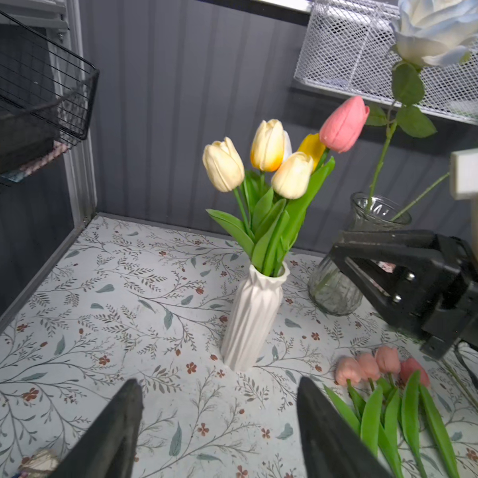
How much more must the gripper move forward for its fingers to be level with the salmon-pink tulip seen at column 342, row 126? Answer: 19.1 centimeters.
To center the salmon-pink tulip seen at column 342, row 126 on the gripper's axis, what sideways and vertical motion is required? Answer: Right: 11.2 centimeters, up: 6.4 centimeters.
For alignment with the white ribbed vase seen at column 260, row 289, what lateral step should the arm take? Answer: Right: 5.4 centimeters.
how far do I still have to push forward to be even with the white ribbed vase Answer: 20.3 centimeters.
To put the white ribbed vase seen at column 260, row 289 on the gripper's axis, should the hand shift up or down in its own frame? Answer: Down.
